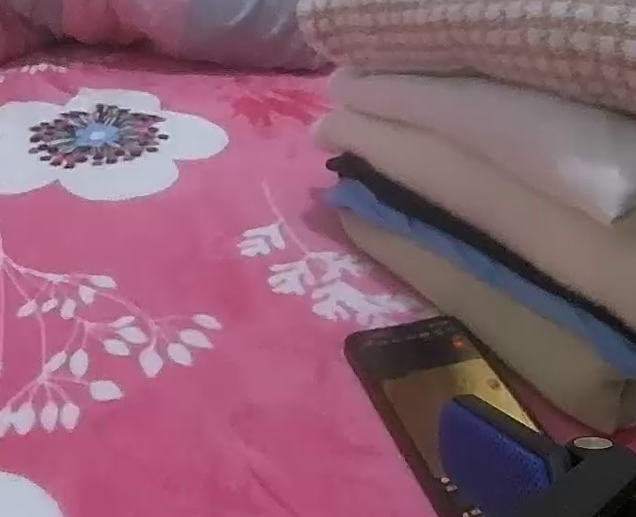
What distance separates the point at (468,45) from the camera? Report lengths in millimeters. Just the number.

322

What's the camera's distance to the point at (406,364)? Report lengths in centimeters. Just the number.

36.8

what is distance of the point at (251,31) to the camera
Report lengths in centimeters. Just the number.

74.7

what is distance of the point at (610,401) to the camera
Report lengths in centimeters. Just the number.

32.6

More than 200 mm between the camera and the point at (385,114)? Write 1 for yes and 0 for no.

1

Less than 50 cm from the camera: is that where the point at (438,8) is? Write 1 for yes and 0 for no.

1

